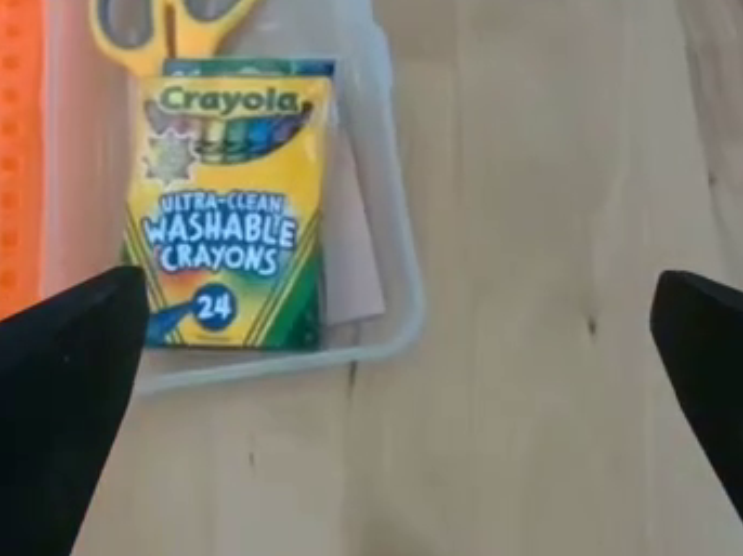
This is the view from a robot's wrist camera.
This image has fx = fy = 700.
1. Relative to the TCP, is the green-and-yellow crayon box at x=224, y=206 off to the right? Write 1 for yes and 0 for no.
0
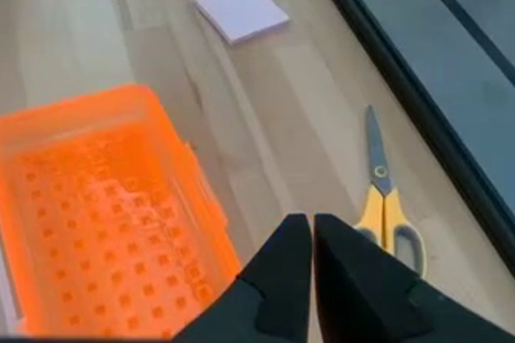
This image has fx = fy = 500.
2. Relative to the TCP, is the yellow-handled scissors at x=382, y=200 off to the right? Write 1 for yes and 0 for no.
1
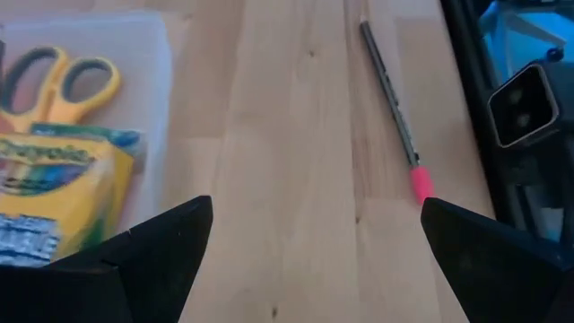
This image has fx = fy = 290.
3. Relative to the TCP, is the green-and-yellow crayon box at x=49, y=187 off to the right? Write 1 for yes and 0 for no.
0
